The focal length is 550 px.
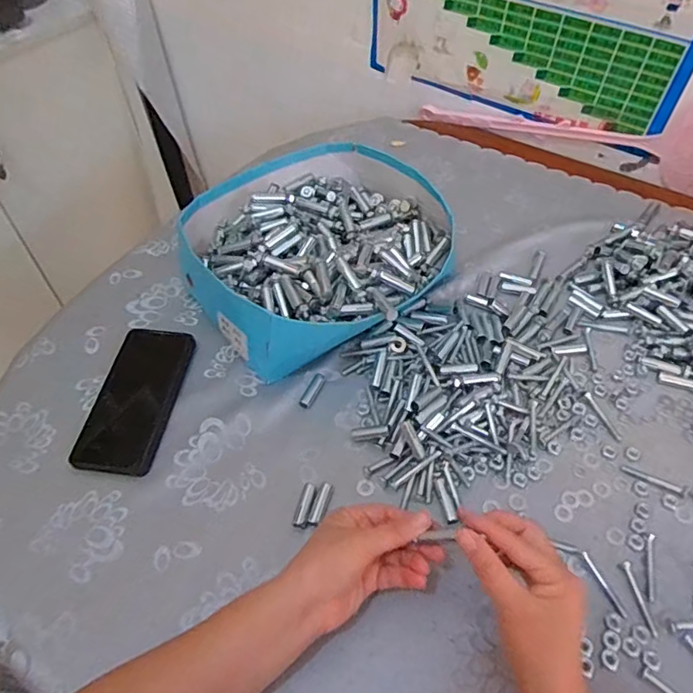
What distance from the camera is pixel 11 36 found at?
1.021 metres

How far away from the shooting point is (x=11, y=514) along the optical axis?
1.611 feet

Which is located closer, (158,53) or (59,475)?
(59,475)

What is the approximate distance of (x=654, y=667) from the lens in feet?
1.353

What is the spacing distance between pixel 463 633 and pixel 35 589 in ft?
1.147

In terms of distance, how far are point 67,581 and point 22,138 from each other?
3.190 ft

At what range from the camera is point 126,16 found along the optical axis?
111.7 centimetres

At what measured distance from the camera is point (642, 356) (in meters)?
0.592

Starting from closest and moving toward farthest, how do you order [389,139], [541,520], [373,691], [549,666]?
[549,666] → [373,691] → [541,520] → [389,139]

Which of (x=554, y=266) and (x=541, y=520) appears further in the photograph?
(x=554, y=266)

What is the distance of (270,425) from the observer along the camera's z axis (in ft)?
1.797

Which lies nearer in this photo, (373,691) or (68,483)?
(373,691)

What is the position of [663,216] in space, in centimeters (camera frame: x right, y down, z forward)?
(42.5, -17.5, 73.7)

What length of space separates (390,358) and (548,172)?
1.423 feet

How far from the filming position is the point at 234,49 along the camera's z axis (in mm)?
1166

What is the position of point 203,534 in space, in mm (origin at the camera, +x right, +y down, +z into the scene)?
(-126, 165, 482)

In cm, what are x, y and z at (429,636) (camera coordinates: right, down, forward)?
(6.5, 22.6, 42.8)

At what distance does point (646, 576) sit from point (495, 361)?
233mm

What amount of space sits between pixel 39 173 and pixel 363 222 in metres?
0.854

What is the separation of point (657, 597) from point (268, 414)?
1.223 feet

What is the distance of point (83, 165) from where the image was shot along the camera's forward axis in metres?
1.202

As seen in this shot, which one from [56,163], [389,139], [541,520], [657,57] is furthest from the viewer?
[56,163]

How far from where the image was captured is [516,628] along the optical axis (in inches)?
13.96
